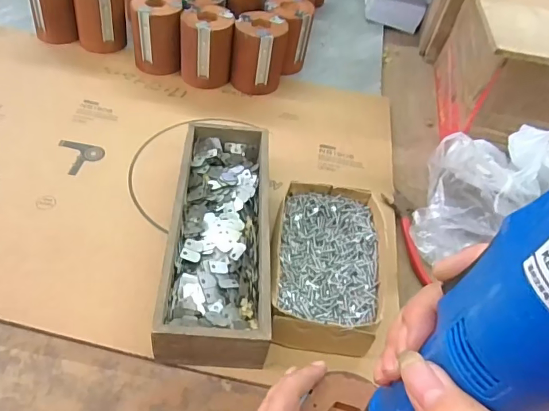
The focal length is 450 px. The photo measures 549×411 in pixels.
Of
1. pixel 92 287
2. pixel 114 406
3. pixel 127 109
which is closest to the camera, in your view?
pixel 114 406

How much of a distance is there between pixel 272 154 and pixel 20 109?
36.3 centimetres

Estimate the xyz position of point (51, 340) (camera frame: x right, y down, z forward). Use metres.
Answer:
(-0.214, 0.131, 0.418)

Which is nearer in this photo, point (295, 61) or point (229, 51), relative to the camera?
point (229, 51)

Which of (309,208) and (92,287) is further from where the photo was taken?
(309,208)

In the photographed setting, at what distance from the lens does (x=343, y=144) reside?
656 millimetres

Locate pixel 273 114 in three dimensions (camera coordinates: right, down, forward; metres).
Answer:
(-0.003, -0.136, 0.677)

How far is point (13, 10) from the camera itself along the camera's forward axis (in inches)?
30.73

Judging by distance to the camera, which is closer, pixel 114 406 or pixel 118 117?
pixel 114 406

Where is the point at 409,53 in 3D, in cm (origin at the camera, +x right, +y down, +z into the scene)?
(24.5, -28.0, 86.4)

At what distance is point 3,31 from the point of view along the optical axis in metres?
0.733

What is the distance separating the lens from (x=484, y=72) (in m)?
0.575

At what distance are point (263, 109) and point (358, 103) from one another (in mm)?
152

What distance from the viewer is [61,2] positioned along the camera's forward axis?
2.232 ft

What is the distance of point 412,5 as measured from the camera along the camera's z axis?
0.882 metres

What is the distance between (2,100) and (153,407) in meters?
0.491

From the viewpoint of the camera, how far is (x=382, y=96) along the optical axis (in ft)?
2.461

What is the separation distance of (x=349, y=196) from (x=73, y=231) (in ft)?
1.032

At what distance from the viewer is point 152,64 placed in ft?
2.277

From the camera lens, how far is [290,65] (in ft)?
2.417

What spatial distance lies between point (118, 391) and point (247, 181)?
26.6 cm

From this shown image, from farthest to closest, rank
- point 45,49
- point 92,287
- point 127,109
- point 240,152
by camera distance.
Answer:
point 45,49 > point 127,109 > point 240,152 > point 92,287

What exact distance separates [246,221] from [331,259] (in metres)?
0.100
